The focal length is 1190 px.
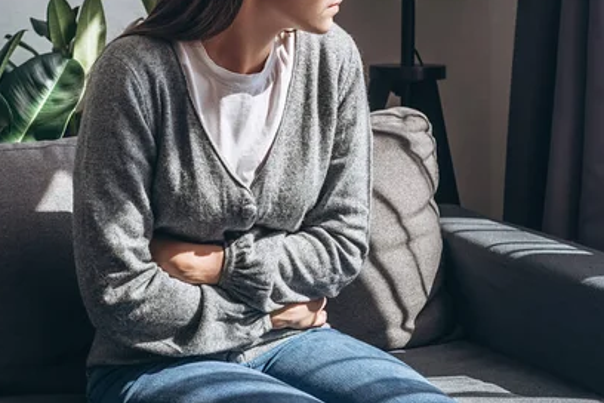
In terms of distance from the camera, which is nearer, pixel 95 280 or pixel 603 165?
pixel 95 280

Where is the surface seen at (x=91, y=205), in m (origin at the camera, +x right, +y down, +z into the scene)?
(-0.27, 0.00, 1.52)

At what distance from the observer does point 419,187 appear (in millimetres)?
2084

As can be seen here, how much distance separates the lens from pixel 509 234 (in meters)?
2.07

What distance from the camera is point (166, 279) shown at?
156 cm

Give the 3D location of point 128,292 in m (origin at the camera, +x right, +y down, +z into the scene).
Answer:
(-0.22, 0.12, 1.52)

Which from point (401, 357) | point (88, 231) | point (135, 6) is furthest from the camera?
point (135, 6)

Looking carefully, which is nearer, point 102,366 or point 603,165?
point 102,366

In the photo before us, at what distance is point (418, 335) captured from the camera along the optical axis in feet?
6.62

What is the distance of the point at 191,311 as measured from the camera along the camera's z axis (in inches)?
61.9

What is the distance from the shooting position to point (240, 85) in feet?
5.38

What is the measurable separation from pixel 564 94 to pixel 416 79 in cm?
29

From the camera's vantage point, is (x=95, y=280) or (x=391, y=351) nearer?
(x=95, y=280)

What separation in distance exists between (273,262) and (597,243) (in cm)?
88

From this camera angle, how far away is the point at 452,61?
2.81 m

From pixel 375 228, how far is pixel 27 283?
0.59 m

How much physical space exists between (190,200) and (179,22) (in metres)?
0.24

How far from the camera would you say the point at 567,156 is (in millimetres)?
2319

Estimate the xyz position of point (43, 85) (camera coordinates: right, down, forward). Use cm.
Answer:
(-44, -20, 203)

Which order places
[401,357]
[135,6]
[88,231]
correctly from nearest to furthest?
[88,231] < [401,357] < [135,6]

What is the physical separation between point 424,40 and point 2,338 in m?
1.42

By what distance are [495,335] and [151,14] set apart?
2.61 ft

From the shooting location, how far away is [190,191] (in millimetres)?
1584
